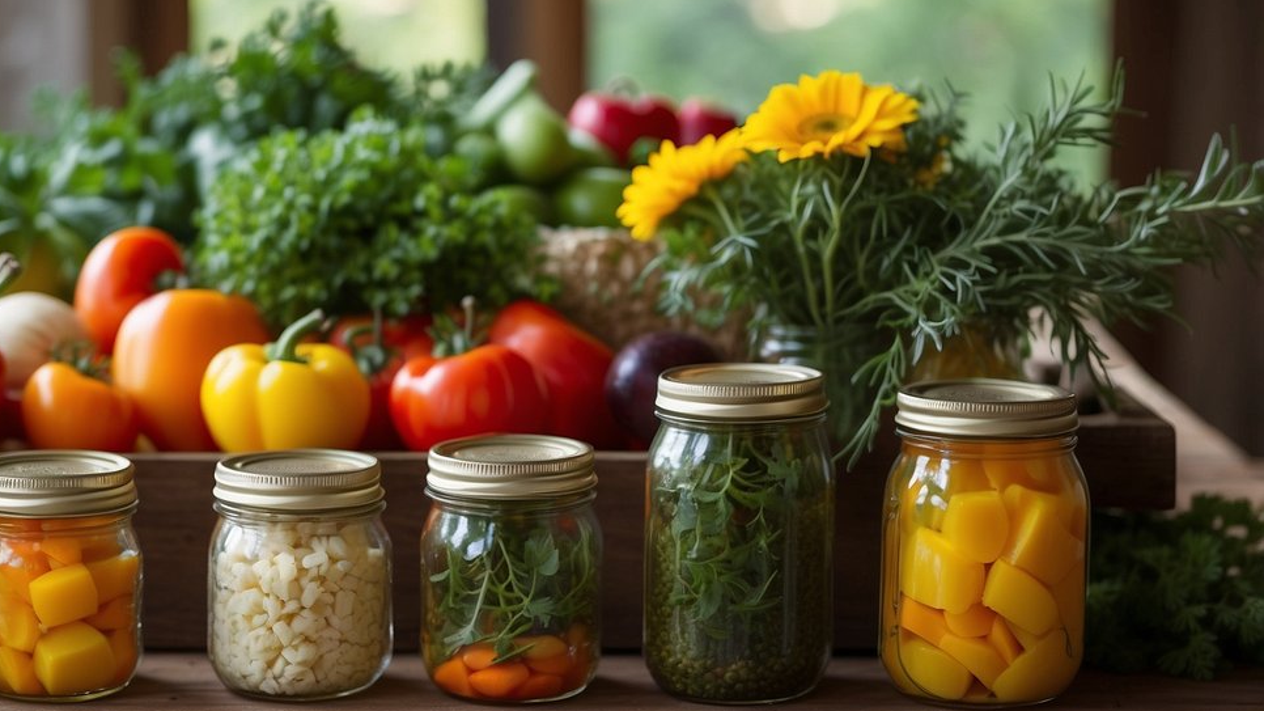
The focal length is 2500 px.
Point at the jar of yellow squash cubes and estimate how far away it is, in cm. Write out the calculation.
Location: (983, 545)
Edges: (980, 703), (989, 380)
Size in pixels = sqrt((989 - 980)^2 + (703 - 380)^2) = 323 px
Physical size ≈ 12.6 cm
Distance = focal length * physical size / size in pixels = 2500 * 12.6 / 323 = 97.5 cm
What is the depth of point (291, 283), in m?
1.19
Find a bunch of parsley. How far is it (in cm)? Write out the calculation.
Location: (360, 227)
Edges: (200, 215), (534, 242)
Size in pixels = sqrt((534 - 200)^2 + (242 - 215)^2) = 335 px
Physical size ≈ 16.0 cm
Distance = focal length * physical size / size in pixels = 2500 * 16.0 / 335 = 119.4 cm
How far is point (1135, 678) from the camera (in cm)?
102.8
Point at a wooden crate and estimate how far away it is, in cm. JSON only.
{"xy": [620, 503], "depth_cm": 106.0}
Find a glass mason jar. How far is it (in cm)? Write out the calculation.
Location: (741, 532)
Edges: (737, 701), (743, 364)
Size in pixels = sqrt((743 - 737)^2 + (701 - 364)^2) = 337 px
Physical size ≈ 13.2 cm
Distance = focal length * physical size / size in pixels = 2500 * 13.2 / 337 = 97.9 cm
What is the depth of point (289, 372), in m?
1.08
